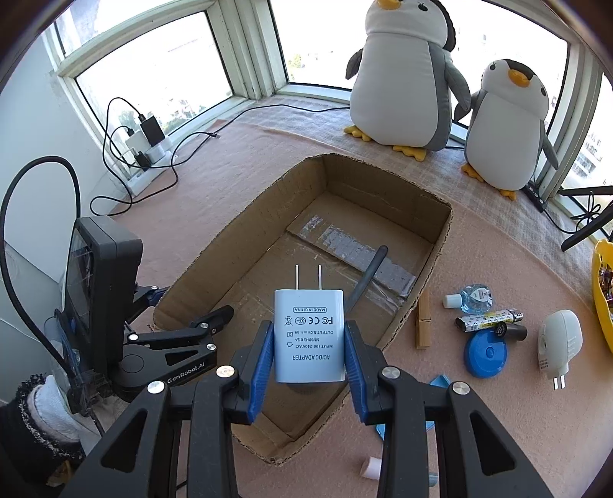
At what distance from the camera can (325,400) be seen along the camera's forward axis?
0.177 metres

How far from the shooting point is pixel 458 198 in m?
0.272

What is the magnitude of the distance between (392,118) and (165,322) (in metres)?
0.397

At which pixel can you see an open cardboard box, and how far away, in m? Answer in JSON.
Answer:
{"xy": [215, 253], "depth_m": 0.212}

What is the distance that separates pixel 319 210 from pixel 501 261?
0.238m

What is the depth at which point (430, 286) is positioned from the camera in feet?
0.718

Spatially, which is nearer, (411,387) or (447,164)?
(411,387)

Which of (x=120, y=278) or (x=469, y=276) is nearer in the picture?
(x=120, y=278)

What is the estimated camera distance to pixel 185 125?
0.475 meters

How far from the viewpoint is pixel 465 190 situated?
0.278 meters

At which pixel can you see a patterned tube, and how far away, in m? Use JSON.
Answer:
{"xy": [489, 320], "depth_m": 0.172}

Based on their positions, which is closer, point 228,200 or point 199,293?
point 199,293

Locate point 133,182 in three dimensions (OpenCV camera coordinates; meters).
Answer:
(-0.374, -0.180, 0.382)

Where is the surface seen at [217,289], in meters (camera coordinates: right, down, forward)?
(-0.094, 0.025, 0.233)

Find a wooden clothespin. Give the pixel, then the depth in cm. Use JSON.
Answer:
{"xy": [423, 320], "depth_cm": 19.3}

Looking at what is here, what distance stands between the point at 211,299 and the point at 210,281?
23 mm

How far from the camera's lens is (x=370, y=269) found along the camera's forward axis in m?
0.230

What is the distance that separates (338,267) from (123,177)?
19.68 inches

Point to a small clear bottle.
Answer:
[473, 299]

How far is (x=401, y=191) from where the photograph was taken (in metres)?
0.220

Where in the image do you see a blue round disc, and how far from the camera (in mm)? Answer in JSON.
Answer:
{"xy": [485, 353], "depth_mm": 164}

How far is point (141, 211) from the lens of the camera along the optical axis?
1.188 ft
